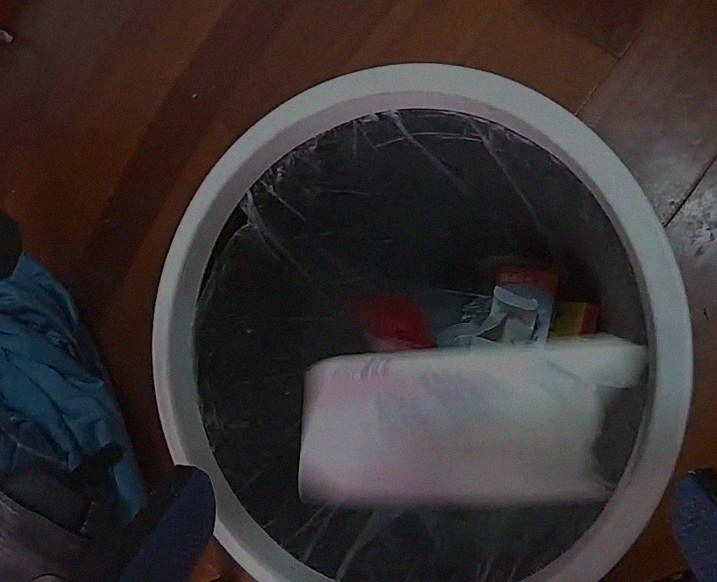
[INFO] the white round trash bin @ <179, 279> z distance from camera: 268 millimetres
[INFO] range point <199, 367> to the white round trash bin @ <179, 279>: 47 millimetres
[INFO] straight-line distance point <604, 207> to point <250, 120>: 510 millimetres
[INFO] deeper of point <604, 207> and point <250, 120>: Point <250, 120>
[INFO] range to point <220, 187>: 258 millimetres
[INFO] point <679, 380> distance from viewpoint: 154 millimetres
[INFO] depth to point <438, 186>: 309 millimetres
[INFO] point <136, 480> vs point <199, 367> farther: Point <136, 480>
